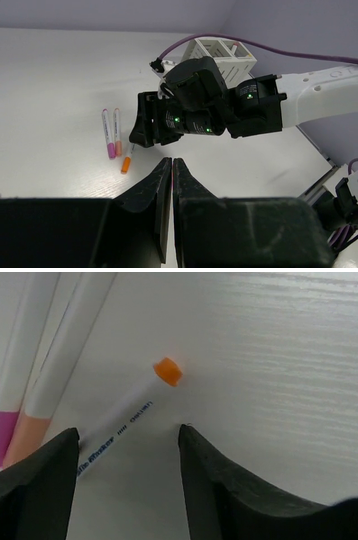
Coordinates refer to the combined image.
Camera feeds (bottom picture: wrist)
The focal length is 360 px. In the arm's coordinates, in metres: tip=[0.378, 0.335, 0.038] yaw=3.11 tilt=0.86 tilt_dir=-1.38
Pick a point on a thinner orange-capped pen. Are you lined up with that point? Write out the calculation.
Thinner orange-capped pen: at (126, 412)
Going straight down, the gripper lands at: (130, 434)
Gap right in the image ≈ 0.000 m
Gap up in the image ≈ 0.009 m
Image right, in the arm's axes = (cos(yaw), sin(yaw)) = (cos(3.11), sin(3.11)) = (-1.000, 0.032)
Image up, in the arm's axes = (-sin(yaw), cos(yaw)) = (-0.032, -1.000)
Move = gap right * image right + gap up * image up = 0.000 * (-1.000, 0.032) + 0.009 * (-0.032, -1.000) = (0.000, -0.009) m
New position = tip + move = (0.378, 0.335) + (0.000, -0.009) = (0.378, 0.326) m
Length of the move = sqrt(0.000^2 + (-0.009)^2) = 0.009 m
Lined up (within 0.02 m)? 0.009 < 0.02, so yes
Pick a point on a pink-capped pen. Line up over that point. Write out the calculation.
Pink-capped pen: at (27, 342)
Going straight down, the gripper lands at: (130, 434)
Gap right in the image ≈ -0.043 m
Gap up in the image ≈ 0.040 m
Image right, in the arm's axes = (cos(yaw), sin(yaw)) = (cos(3.11), sin(3.11)) = (-1.000, 0.032)
Image up, in the arm's axes = (-sin(yaw), cos(yaw)) = (-0.032, -1.000)
Move = gap right * image right + gap up * image up = -0.043 * (-1.000, 0.032) + 0.040 * (-0.032, -1.000) = (0.042, -0.041) m
New position = tip + move = (0.378, 0.335) + (0.042, -0.041) = (0.420, 0.294) m
Length of the move = sqrt(0.042^2 + (-0.041)^2) = 0.059 m
Lined up before moving (within 0.02 m)? 0.059 >= 0.02, so no
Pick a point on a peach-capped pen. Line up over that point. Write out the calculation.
Peach-capped pen: at (72, 333)
Going straight down, the gripper lands at: (130, 434)
Gap right in the image ≈ -0.021 m
Gap up in the image ≈ 0.042 m
Image right, in the arm's axes = (cos(yaw), sin(yaw)) = (cos(3.11), sin(3.11)) = (-1.000, 0.032)
Image up, in the arm's axes = (-sin(yaw), cos(yaw)) = (-0.032, -1.000)
Move = gap right * image right + gap up * image up = -0.021 * (-1.000, 0.032) + 0.042 * (-0.032, -1.000) = (0.020, -0.043) m
New position = tip + move = (0.378, 0.335) + (0.020, -0.043) = (0.398, 0.292) m
Length of the move = sqrt(0.020^2 + (-0.043)^2) = 0.047 m
Lined up before moving (within 0.02 m)? 0.047 >= 0.02, so no
